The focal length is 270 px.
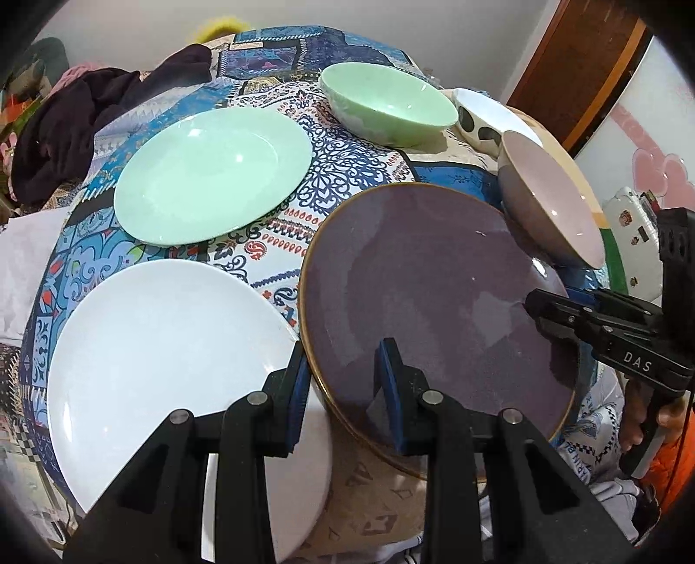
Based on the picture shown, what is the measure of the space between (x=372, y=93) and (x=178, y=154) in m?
0.226

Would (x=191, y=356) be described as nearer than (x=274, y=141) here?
Yes

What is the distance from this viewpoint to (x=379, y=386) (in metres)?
0.113

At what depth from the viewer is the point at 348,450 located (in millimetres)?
115

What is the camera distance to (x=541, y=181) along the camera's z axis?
22.7cm

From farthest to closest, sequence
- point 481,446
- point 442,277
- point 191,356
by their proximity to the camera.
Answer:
1. point 442,277
2. point 191,356
3. point 481,446

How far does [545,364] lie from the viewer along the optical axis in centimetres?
14.0

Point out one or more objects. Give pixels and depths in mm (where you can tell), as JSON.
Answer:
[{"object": "dark purple plate", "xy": [433, 294], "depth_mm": 153}, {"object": "pale pink bowl", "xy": [551, 204], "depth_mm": 228}, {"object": "white bowl", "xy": [481, 116]}, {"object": "white plate", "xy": [161, 360], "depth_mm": 124}, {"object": "green plate", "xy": [213, 174], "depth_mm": 197}, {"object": "green bowl", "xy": [391, 100], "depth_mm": 264}]

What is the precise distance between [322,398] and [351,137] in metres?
0.223

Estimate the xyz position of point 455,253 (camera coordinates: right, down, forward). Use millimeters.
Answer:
(72, -18, 170)

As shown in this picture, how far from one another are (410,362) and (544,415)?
102mm

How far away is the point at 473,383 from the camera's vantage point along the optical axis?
5.00 inches

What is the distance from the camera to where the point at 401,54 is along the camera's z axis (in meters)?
0.563

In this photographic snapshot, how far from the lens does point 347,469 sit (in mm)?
111

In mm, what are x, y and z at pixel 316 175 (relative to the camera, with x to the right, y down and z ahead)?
(-25, -82, 195)

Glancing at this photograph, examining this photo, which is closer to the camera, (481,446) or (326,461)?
(481,446)

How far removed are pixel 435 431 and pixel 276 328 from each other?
3.69 inches

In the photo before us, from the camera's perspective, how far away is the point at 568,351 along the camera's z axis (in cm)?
14.2
